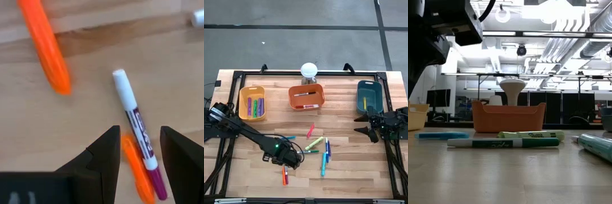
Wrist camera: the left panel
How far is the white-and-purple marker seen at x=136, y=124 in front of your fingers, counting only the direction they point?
Approximately 31 millimeters.
